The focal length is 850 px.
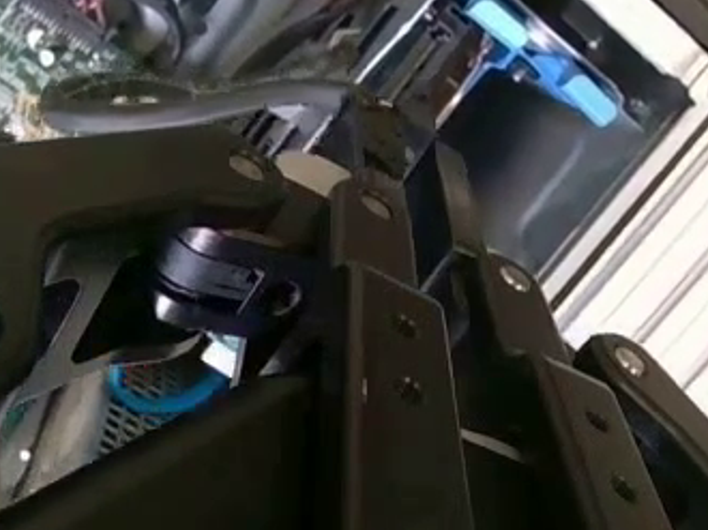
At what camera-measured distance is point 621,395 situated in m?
0.111

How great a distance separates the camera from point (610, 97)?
211 mm

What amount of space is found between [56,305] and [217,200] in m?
0.022

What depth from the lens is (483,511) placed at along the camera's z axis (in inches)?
3.31

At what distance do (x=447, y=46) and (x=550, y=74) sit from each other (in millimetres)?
39

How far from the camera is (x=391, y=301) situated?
0.095 metres

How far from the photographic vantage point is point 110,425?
270 millimetres

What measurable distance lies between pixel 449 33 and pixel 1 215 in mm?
150

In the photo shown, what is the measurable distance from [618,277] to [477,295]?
0.317 metres

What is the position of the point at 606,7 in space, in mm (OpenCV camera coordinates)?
(59, -60, 194)

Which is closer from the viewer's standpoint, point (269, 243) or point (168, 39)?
point (269, 243)

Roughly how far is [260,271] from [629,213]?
0.138 m

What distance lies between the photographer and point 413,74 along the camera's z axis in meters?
0.213

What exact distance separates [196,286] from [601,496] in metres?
0.053

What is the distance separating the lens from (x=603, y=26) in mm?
201

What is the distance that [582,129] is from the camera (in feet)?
0.842

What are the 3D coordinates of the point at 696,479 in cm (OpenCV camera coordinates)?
(4.1, 2.6, 10.3)

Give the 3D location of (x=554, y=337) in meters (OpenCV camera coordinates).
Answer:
(0.027, 0.010, 0.116)

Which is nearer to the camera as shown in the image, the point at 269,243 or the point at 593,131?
the point at 269,243

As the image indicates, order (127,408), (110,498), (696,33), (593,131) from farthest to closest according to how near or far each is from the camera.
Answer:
(127,408), (593,131), (696,33), (110,498)

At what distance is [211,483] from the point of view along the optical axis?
7.3 centimetres

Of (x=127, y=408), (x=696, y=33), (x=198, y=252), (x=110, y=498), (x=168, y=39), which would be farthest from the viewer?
(x=168, y=39)

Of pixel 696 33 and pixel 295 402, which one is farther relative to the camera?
pixel 696 33
